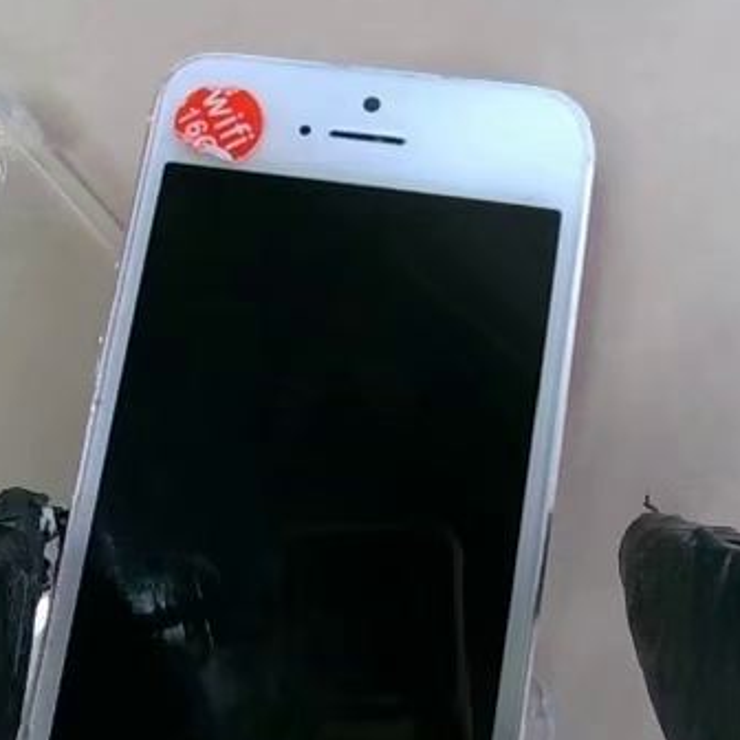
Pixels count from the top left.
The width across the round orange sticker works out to 1 cm.
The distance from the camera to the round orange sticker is 11 cm.
